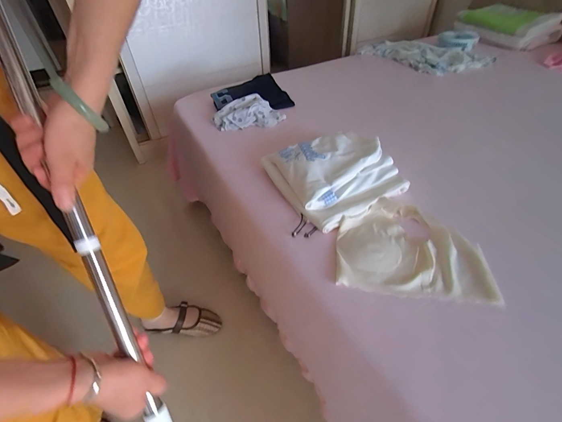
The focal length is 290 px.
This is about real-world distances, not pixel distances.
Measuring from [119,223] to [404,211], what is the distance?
2.034 ft

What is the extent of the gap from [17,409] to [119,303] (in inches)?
4.95

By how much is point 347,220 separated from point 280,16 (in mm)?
2385

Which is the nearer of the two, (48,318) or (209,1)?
(48,318)

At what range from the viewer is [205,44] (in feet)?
4.61

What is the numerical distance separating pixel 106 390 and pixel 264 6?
67.40 inches

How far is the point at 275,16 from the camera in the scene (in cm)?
240.5

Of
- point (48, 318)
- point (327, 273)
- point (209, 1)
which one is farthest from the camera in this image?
point (209, 1)

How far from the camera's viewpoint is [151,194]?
1635 mm

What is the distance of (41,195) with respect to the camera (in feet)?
1.37

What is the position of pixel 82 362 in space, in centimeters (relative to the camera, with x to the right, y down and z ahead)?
(-21.3, 16.3, 31.1)

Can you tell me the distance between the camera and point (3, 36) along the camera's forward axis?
31.1 cm

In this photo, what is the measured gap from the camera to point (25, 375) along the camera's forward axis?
10.59 inches

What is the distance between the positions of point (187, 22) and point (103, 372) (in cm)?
151.5

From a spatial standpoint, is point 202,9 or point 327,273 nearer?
point 327,273

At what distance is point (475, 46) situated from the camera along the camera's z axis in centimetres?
140.7

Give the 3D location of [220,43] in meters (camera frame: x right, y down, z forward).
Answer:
(-0.296, -0.824, 1.425)

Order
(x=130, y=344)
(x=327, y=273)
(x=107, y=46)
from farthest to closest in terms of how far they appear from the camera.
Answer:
(x=327, y=273)
(x=130, y=344)
(x=107, y=46)

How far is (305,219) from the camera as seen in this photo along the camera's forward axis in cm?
60.9

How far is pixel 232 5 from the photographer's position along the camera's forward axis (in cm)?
138.7

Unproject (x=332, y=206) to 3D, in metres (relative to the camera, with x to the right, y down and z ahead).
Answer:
(0.110, -0.010, 0.614)

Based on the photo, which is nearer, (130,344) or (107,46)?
(107,46)

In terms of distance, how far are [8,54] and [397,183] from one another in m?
0.64
